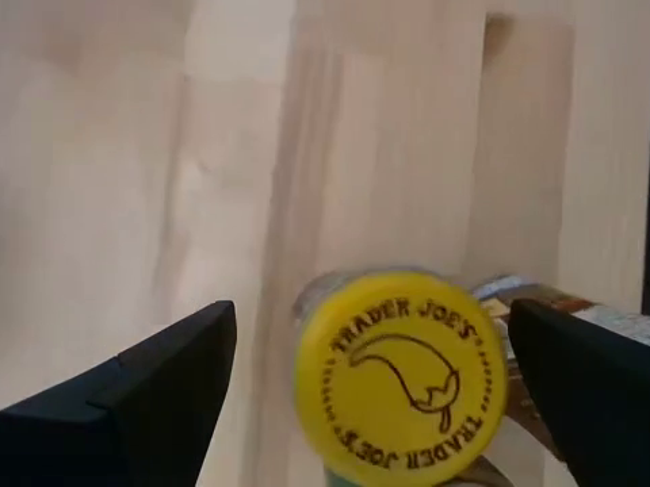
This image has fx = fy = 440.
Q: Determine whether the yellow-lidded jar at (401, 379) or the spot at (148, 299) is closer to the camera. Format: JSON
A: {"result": "yellow-lidded jar at (401, 379)"}
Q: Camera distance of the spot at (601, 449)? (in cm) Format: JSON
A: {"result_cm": 7.5}
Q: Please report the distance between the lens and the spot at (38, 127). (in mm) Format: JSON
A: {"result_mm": 194}
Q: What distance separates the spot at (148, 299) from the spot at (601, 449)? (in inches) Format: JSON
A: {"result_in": 6.8}
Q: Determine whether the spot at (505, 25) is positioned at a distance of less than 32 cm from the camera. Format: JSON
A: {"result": true}
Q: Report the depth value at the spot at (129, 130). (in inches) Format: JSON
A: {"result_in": 7.8}
